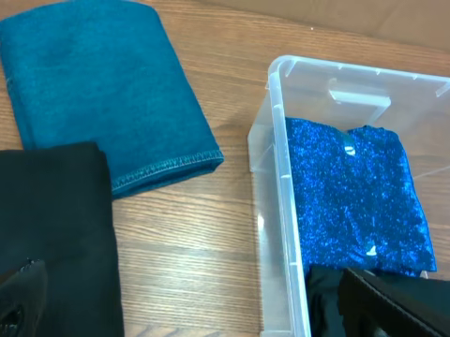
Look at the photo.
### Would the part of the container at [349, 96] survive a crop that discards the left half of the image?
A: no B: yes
B

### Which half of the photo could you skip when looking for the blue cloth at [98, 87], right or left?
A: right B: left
A

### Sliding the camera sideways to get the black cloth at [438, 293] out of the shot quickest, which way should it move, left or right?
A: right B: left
B

